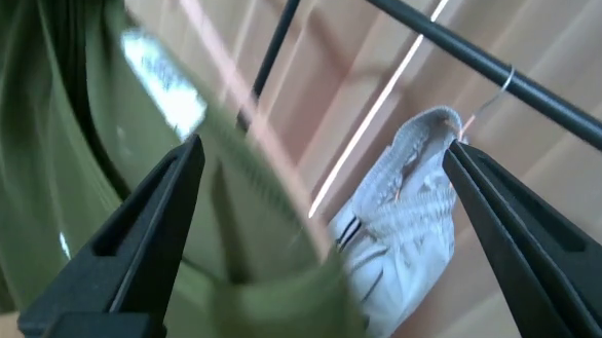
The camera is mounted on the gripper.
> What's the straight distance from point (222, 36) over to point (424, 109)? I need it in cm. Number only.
52.6
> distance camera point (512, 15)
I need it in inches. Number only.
19.4
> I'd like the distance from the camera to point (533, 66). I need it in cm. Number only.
49.8
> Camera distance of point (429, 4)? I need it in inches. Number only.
21.7
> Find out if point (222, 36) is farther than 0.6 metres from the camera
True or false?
True
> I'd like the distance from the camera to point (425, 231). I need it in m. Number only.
0.312
